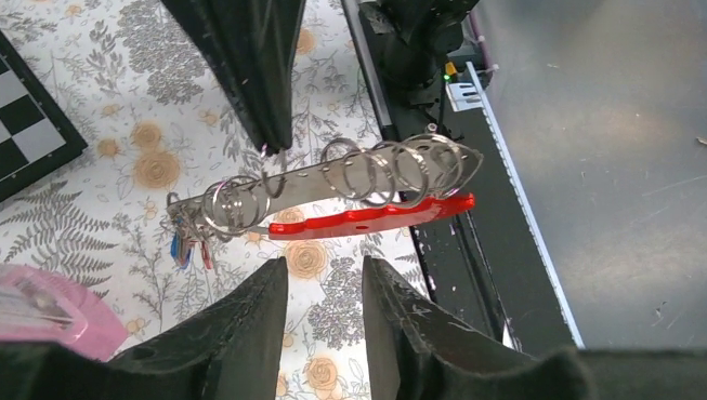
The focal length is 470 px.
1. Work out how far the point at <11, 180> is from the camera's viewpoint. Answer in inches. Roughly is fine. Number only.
16
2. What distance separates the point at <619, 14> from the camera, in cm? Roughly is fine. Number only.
63
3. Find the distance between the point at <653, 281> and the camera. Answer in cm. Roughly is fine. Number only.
48
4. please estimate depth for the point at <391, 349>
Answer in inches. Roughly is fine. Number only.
3
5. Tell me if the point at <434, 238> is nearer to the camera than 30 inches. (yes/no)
yes
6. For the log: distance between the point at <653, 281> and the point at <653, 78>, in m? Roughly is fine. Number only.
0.27
